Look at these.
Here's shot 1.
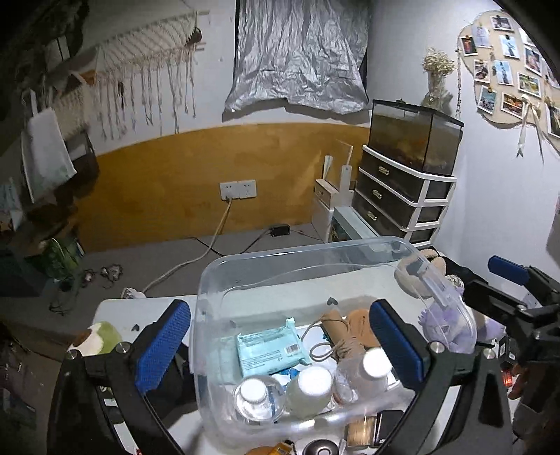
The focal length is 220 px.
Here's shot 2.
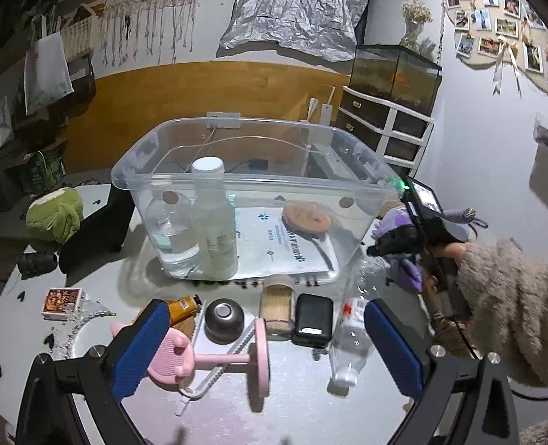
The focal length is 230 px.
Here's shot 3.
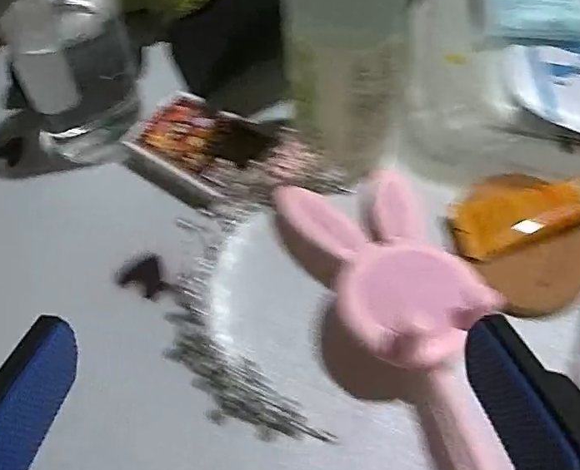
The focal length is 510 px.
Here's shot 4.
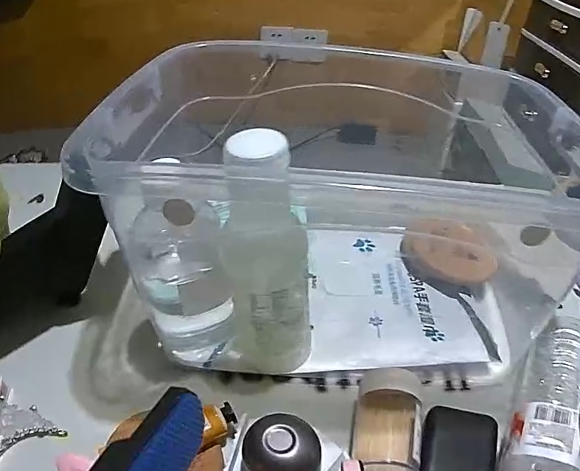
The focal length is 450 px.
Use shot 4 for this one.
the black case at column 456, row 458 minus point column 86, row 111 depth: -93.6 cm
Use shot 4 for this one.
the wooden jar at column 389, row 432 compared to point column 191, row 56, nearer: the wooden jar at column 389, row 432
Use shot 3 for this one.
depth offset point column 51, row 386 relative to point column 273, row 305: -17.4 cm
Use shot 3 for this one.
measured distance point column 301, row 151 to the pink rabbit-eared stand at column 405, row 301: 11.6 cm
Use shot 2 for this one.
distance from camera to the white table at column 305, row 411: 22.2 cm
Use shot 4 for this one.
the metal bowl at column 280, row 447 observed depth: 27.3 cm
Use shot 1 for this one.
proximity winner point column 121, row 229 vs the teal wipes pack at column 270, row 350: the teal wipes pack at column 270, row 350
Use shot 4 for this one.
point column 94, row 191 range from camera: 23.1 cm
